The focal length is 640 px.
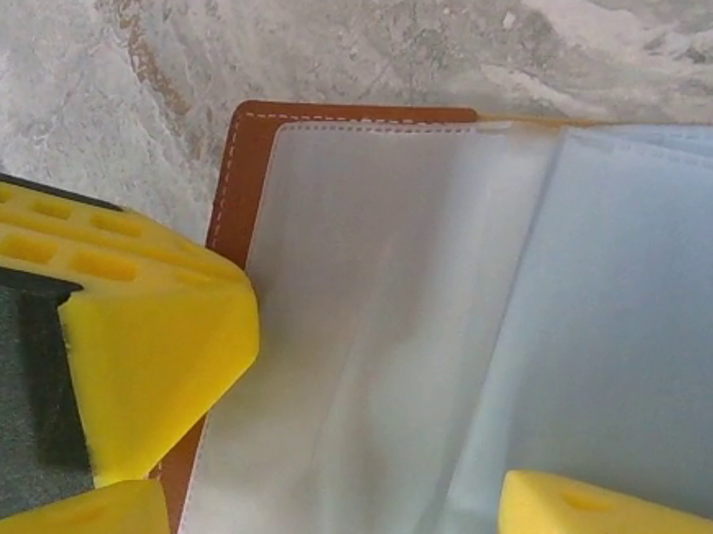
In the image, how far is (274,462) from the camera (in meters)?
0.138

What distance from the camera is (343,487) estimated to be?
0.126m

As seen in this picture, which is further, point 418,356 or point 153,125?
point 153,125

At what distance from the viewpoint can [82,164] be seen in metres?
0.220

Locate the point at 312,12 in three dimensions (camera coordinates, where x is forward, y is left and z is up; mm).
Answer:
(154, 11, 62)

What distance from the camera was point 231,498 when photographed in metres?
0.146

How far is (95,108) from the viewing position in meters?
0.218

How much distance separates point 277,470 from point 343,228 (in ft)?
0.178

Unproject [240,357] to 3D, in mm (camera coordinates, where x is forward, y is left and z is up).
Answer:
(117, 21, -17)

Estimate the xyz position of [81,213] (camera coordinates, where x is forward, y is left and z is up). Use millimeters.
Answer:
(123, 54, 10)

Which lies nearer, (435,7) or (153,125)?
(435,7)

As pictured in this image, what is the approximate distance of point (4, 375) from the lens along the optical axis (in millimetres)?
87

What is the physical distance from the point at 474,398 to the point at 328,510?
0.137ft

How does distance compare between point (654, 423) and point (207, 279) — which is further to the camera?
point (207, 279)

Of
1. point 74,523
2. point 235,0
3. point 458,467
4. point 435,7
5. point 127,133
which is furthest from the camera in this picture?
point 127,133

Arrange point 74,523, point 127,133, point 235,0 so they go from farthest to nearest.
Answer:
point 127,133
point 235,0
point 74,523

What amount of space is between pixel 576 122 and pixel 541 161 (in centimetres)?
1.0

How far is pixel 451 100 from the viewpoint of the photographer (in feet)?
0.412

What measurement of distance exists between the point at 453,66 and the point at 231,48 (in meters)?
0.073

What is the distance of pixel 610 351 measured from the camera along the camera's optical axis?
0.096 m

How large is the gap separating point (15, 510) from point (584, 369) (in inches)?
3.47

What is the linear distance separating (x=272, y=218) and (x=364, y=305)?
0.110ft

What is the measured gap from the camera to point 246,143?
5.97 inches
